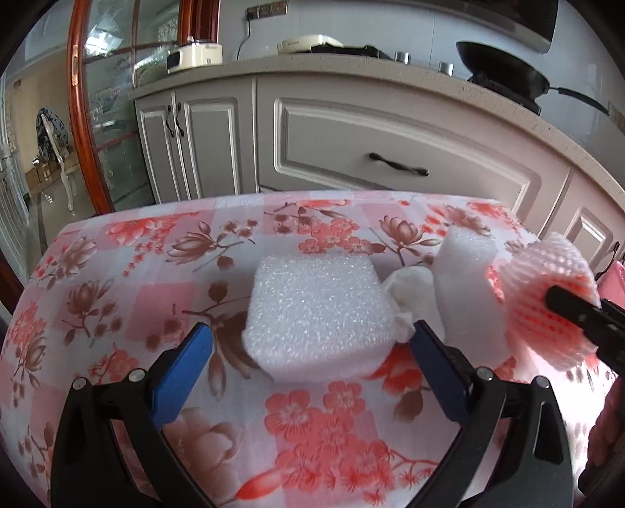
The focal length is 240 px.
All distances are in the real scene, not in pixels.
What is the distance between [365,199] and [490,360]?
0.235 m

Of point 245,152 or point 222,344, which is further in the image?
point 245,152

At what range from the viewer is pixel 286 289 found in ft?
0.388

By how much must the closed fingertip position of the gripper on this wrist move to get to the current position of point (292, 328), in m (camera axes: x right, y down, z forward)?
(-0.008, -0.003, -0.027)

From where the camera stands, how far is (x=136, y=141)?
3.219 ft

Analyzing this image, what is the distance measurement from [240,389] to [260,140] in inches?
23.54

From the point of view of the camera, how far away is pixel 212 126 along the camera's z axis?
61.1cm

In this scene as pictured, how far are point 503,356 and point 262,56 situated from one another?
136.3 centimetres

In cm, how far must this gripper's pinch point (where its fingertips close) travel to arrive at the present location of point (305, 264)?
3.1

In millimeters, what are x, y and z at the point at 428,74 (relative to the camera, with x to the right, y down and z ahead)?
(200, -312, 285)

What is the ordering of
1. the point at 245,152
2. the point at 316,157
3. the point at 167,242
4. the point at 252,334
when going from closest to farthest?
the point at 252,334, the point at 167,242, the point at 316,157, the point at 245,152

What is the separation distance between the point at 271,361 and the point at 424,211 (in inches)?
10.76

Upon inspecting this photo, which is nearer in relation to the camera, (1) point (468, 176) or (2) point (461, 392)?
(2) point (461, 392)

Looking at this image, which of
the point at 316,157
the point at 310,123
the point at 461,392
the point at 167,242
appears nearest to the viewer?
the point at 461,392

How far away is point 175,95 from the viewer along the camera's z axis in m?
0.585

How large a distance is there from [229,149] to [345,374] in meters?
0.691

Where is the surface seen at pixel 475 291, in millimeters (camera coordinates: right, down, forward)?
(116, 24, 141)

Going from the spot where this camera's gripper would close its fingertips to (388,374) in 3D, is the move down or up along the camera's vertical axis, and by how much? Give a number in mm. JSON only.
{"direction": "down", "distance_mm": 40}

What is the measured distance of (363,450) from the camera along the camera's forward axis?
3.89 inches

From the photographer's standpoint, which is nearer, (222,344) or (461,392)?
(461,392)

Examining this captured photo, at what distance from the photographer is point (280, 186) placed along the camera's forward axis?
63.3 centimetres

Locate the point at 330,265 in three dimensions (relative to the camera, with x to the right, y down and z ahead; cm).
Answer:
(1.0, 0.5, 13.2)

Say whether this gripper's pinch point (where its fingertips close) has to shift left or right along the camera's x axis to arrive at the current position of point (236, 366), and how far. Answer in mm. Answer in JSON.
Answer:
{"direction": "left", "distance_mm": 47}

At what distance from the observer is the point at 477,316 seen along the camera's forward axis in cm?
13.1

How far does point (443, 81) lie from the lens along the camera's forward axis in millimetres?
280

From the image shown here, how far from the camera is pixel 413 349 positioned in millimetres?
106
